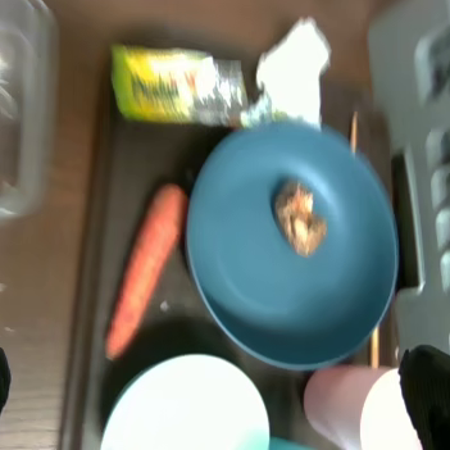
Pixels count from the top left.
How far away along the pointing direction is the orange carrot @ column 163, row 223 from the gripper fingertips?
In the pointing direction, the distance still to close between the jaws and the orange carrot @ column 163, row 223 is 210 millimetres.
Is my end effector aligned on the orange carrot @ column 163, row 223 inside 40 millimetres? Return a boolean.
False
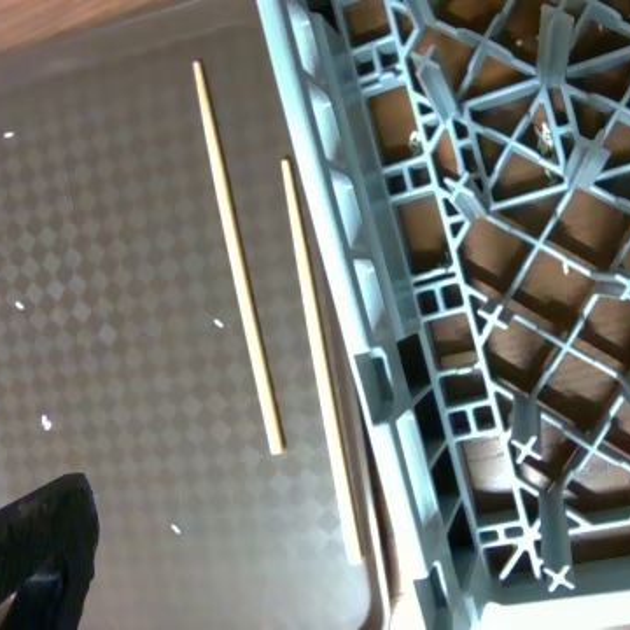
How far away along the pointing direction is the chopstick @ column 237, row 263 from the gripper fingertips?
In the pointing direction, the distance still to close between the jaws and the chopstick @ column 237, row 263 is 250 millimetres.
